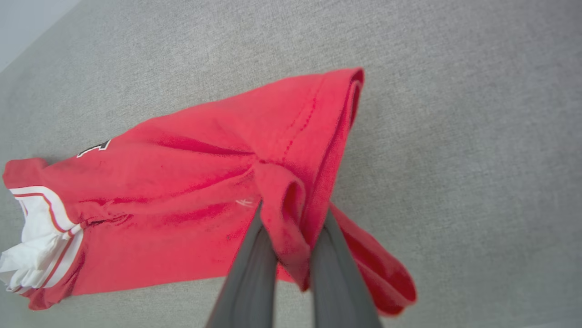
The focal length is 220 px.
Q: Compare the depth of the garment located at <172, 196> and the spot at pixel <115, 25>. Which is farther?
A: spot at pixel <115, 25>
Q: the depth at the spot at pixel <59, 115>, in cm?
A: 27.8
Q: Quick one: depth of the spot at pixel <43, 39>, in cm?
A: 34.9
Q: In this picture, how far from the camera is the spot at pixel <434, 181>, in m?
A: 0.146
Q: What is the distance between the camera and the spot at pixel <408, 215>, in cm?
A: 15.0
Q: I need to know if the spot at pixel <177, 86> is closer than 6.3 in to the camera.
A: no
